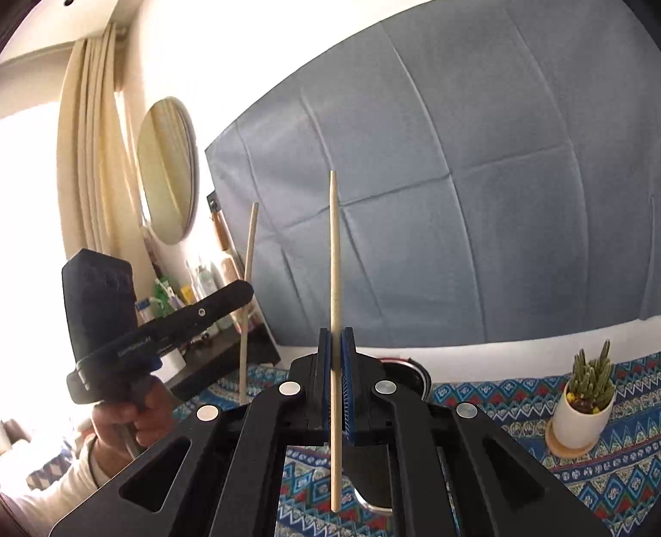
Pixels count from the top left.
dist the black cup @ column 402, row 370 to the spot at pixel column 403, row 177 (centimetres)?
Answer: Approx. 29.9 centimetres
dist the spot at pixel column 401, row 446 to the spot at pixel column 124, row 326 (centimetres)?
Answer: Approx. 23.2 centimetres
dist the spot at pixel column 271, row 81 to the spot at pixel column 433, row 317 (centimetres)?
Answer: Approx. 59.4 centimetres
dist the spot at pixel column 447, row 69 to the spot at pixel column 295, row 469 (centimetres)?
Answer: Approx. 63.6 centimetres
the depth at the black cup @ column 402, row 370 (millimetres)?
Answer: Approx. 237 millimetres
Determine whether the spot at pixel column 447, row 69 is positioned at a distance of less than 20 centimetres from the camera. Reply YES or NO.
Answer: NO
